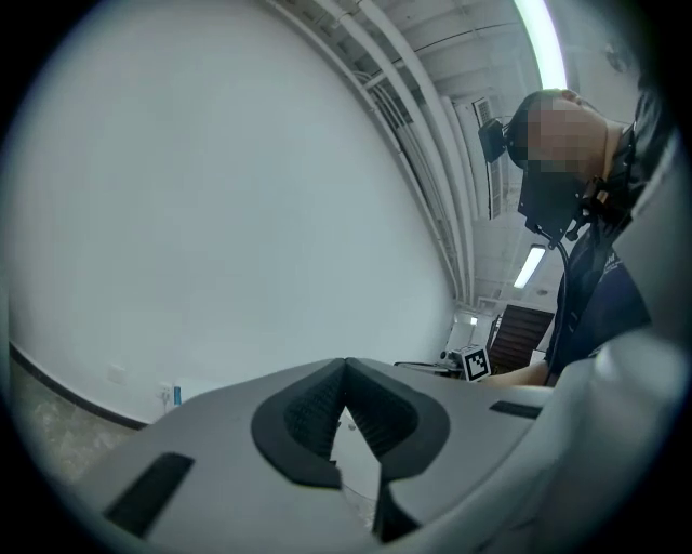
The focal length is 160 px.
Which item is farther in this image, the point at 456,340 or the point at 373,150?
the point at 456,340

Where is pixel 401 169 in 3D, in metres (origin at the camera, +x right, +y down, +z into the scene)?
(0.599, -1.181, 1.562)

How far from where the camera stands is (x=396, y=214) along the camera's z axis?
1.573m

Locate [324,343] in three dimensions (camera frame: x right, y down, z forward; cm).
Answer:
(-16.5, 49.7, 115.0)

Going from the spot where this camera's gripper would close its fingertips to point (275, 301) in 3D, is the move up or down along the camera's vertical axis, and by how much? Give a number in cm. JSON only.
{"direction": "down", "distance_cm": 8.4}

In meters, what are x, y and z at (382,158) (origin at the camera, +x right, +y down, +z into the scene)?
(0.326, -1.102, 1.313)

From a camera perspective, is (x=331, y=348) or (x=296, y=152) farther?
(x=331, y=348)

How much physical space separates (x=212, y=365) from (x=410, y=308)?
7.114ft

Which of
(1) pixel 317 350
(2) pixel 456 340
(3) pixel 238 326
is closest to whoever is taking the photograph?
(3) pixel 238 326

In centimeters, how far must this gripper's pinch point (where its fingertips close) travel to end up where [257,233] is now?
81.2

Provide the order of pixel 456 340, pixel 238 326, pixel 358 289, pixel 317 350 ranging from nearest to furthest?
pixel 238 326, pixel 317 350, pixel 358 289, pixel 456 340

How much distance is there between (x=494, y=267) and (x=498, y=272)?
0.189 metres

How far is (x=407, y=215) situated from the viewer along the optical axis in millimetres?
1739

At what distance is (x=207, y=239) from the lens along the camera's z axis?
57.5cm

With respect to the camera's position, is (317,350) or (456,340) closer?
(317,350)

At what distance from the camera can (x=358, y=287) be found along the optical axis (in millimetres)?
1328

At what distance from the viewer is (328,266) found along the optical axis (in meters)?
1.080

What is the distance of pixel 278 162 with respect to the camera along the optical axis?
0.731 meters

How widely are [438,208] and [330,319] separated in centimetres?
196.1

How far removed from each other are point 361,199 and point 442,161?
1.018 meters

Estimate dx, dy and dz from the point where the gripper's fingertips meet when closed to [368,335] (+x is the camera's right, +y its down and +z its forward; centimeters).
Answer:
(19.6, 52.9, 142.3)

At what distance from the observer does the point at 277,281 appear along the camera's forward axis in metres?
0.844

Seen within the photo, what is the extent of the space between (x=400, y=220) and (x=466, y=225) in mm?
1013

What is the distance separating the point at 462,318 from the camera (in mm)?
5038

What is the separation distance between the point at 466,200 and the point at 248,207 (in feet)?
6.797

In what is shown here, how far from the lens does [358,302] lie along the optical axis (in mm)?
1354

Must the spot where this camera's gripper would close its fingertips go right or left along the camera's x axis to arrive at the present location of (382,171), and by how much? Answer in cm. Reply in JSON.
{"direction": "right", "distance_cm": 31.4}
